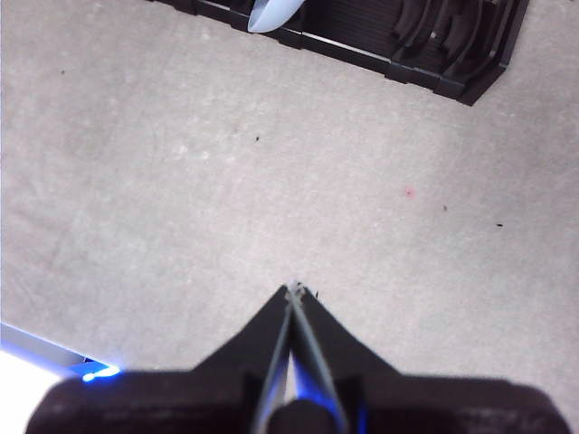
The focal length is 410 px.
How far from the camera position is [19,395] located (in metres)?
0.386

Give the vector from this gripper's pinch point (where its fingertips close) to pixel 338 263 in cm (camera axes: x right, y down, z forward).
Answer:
(4.0, 2.0, 25.7)

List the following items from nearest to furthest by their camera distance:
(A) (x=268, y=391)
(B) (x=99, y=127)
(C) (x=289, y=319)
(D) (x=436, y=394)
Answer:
1. (D) (x=436, y=394)
2. (A) (x=268, y=391)
3. (C) (x=289, y=319)
4. (B) (x=99, y=127)

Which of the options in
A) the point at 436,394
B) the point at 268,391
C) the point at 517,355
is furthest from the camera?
the point at 517,355

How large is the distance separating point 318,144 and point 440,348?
22.5cm

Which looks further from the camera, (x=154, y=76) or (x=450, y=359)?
(x=154, y=76)

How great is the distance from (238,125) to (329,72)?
107 mm

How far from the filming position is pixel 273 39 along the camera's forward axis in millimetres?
420

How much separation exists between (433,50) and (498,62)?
8.8 cm

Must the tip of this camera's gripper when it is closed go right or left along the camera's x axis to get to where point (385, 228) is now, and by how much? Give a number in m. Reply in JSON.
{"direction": "right", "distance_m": 0.086}

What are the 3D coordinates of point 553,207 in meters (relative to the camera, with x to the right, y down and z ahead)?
(0.244, -0.008, 0.390)

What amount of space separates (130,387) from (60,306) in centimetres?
40.1

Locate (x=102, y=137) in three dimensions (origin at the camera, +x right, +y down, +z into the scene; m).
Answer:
(-0.195, -0.078, 0.412)

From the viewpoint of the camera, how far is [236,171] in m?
0.405

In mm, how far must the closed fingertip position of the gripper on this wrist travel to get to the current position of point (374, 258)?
268

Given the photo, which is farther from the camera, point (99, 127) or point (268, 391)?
point (99, 127)

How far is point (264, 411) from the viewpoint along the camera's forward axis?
3.16 inches

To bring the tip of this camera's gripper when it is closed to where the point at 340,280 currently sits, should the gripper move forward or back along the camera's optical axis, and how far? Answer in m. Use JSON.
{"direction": "forward", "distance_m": 0.255}

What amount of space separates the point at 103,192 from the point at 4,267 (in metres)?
0.120

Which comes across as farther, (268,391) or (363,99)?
(363,99)

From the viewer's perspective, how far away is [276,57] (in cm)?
41.8

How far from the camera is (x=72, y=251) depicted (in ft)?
1.310

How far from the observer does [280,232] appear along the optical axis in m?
0.396

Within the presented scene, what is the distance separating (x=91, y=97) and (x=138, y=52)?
6.6 centimetres

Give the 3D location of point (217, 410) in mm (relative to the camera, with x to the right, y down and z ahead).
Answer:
(-10, 25, 53)

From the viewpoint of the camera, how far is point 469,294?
0.383m

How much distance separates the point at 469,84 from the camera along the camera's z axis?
0.380 meters
